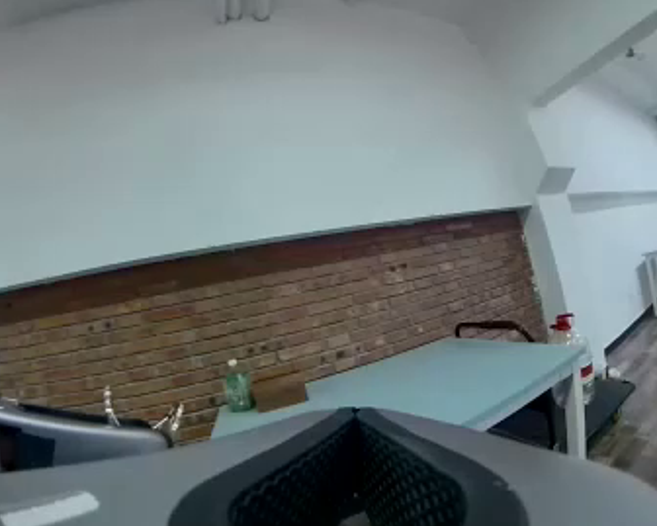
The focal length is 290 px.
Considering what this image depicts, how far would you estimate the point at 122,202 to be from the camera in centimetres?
109.3

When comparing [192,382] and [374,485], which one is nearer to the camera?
[374,485]

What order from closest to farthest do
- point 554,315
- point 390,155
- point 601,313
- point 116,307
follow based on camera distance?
point 116,307 → point 390,155 → point 554,315 → point 601,313

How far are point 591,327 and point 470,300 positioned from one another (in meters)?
1.026

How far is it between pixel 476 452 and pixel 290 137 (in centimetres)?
143.3

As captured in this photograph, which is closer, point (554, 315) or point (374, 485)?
point (374, 485)

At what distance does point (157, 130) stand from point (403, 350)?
157.4cm

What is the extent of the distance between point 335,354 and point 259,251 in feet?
1.941

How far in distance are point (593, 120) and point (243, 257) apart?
3717 millimetres

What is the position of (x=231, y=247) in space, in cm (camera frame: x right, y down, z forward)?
(-41.1, -6.6, 122.9)

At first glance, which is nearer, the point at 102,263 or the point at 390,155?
the point at 102,263

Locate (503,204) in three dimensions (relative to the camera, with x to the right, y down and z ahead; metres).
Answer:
(1.070, -0.366, 1.610)

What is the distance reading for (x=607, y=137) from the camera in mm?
2311

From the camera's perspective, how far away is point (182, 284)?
1.220m

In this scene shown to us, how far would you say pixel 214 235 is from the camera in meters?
1.165

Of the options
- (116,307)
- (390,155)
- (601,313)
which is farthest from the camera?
(601,313)

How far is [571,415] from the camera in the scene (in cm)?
72.6

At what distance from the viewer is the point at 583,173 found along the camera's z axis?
1990 millimetres

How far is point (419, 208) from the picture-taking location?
4.718ft

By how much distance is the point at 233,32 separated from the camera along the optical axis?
4.505 ft

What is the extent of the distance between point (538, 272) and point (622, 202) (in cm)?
207.3

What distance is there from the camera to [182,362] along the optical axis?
116.2cm

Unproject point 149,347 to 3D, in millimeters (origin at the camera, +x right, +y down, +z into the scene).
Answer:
(-763, 352, 1139)
